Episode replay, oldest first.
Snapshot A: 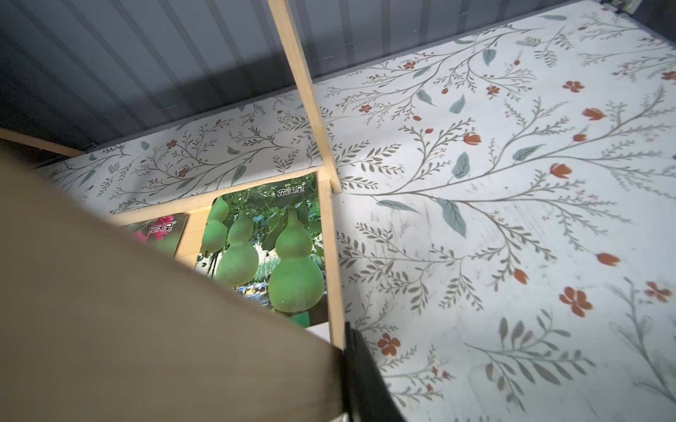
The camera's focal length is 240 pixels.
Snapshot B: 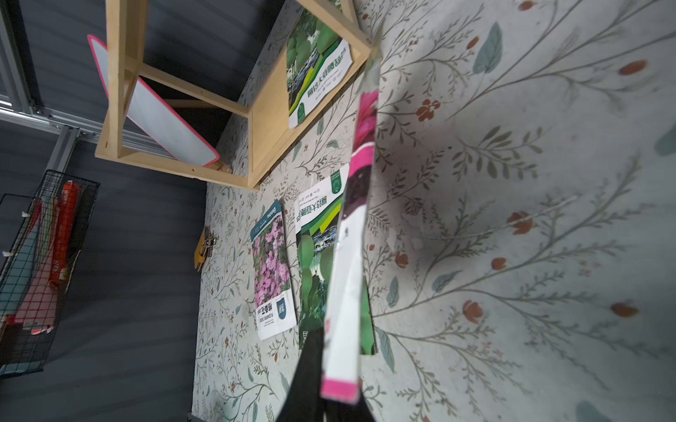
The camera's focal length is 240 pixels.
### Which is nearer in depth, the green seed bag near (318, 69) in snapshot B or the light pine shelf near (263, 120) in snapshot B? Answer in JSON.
{"estimate": "green seed bag"}

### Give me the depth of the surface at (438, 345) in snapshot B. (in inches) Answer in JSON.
{"estimate_in": 6.3}

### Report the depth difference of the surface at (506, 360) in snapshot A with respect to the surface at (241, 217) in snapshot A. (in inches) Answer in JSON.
{"estimate_in": -3.3}

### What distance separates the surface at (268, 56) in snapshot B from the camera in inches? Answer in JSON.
{"estimate_in": 21.1}

